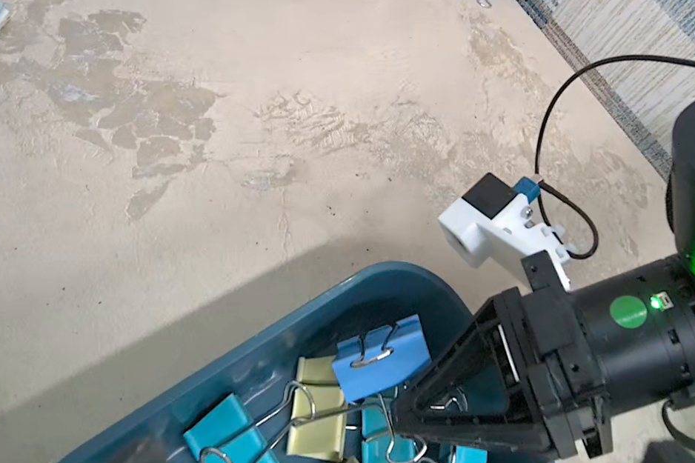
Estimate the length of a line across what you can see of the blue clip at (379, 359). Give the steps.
True size ≈ 5.3 cm
Opposite edges: (335, 376), (425, 342)
Size in the image = √((425 - 335)² + (376 - 342)²) = 96 px
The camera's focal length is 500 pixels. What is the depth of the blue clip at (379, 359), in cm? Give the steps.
Distance = focal length · true size / size in the image = 500 · 5.3 / 96 = 27.6 cm
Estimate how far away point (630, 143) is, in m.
0.612
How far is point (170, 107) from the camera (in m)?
0.361
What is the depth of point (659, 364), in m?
0.215
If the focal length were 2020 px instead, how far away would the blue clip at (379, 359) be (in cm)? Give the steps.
Distance = focal length · true size / size in the image = 2020 · 5.3 / 96 = 111.5 cm
